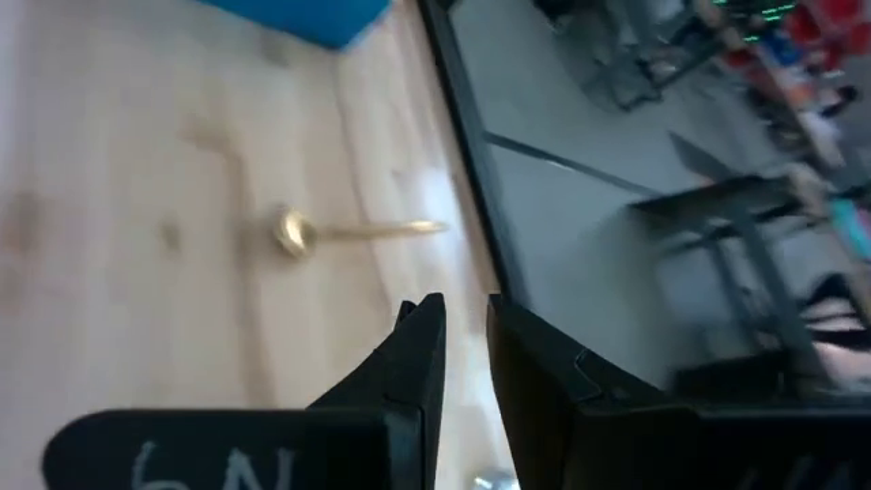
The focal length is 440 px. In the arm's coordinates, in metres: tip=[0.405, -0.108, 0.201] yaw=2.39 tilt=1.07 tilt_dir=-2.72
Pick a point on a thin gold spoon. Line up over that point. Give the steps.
Thin gold spoon: at (297, 233)
Where the gripper would land: (243, 433)
Offset right in the image: about 0.002 m
Offset up in the image: about 0.127 m
Image right, in the arm's axes = (cos(yaw), sin(yaw)) = (cos(2.39), sin(2.39)) = (-0.731, 0.683)
Image up, in the arm's axes = (-sin(yaw), cos(yaw)) = (-0.683, -0.731)
Move = offset right * image right + offset up * image up = 0.002 * (-0.731, 0.683) + 0.127 * (-0.683, -0.731) = (-0.088, -0.091) m
New position = tip + move = (0.405, -0.108) + (-0.088, -0.091) = (0.317, -0.199) m
Distance to move = sqrt((-0.088)^2 + (-0.091)^2) = 0.127 m
Lined up before the move (within 0.02 m)? 0.127 >= 0.02, so no
